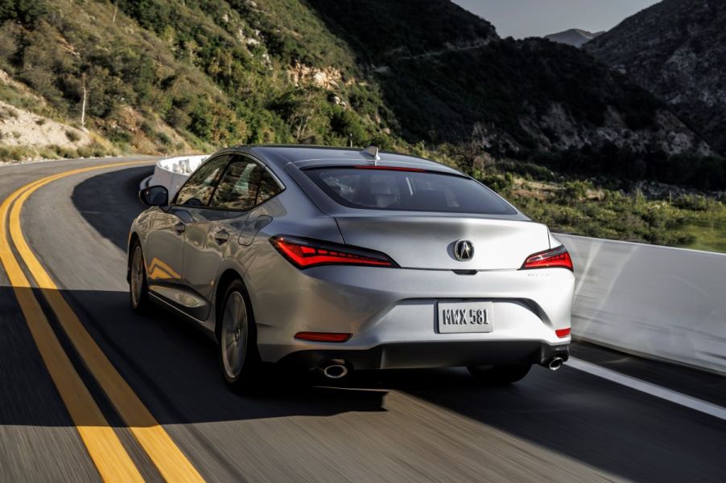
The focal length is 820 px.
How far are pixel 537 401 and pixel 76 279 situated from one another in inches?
221

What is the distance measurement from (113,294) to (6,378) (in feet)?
10.4

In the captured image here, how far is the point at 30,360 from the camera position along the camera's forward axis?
542 centimetres

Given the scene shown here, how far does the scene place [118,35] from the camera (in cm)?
5950

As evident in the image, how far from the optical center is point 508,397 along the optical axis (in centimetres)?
522

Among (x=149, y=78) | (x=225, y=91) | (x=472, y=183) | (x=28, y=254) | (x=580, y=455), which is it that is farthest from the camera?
(x=225, y=91)

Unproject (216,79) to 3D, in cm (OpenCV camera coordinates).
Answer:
(-1245, -1378, 6975)

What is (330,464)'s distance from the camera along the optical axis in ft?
12.5

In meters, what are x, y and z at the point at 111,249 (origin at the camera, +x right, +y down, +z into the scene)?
(-3.53, 0.11, 11.55)

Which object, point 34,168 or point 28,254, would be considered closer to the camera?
point 28,254

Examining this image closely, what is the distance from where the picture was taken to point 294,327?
4270mm

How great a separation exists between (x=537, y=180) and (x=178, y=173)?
51.1 meters

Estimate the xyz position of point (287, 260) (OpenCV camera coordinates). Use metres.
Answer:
(-0.39, 0.10, 4.32)

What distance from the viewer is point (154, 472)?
355 cm

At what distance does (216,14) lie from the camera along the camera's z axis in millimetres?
76562

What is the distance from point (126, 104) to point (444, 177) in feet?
169

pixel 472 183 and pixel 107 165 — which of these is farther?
pixel 107 165

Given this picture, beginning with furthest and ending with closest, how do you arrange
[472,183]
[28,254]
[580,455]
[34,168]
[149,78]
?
[149,78] > [34,168] > [28,254] > [472,183] > [580,455]

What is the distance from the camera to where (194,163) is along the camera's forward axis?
92.4ft

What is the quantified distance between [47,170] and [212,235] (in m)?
25.1

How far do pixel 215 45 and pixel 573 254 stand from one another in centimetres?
6765

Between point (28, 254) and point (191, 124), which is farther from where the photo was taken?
point (191, 124)

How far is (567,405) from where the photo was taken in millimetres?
5078
